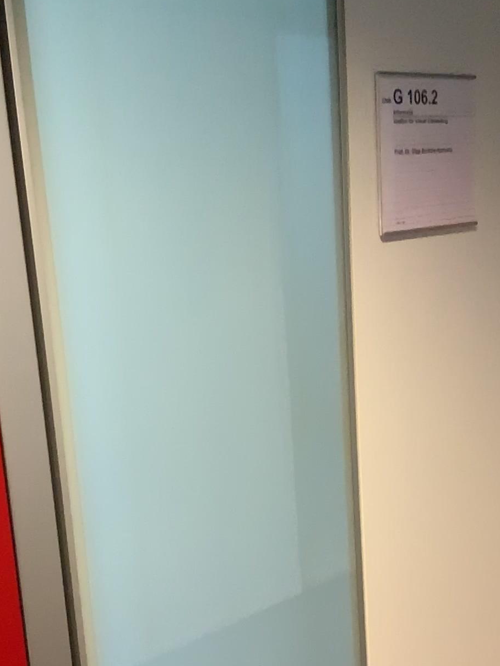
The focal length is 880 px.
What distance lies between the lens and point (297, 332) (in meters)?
1.18

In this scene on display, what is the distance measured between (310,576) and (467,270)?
53 centimetres

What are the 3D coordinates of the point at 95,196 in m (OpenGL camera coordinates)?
(-0.17, 0.15, -0.97)

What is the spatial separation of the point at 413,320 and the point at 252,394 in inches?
12.5

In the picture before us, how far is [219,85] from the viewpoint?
1.07 metres

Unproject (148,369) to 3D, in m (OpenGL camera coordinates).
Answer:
(-0.12, -0.04, -1.03)

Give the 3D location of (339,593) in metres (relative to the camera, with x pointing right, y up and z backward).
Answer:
(0.13, -0.38, -1.27)

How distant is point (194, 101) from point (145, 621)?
24.4 inches

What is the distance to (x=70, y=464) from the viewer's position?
96 cm

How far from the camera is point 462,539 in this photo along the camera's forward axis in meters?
1.44

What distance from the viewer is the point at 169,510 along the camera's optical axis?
3.48 feet

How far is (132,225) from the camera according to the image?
3.28 feet

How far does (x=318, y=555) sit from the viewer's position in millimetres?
1234

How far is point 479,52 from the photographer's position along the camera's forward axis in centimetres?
137

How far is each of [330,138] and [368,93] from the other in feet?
0.27

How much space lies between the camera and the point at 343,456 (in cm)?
124

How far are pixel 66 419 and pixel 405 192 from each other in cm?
61
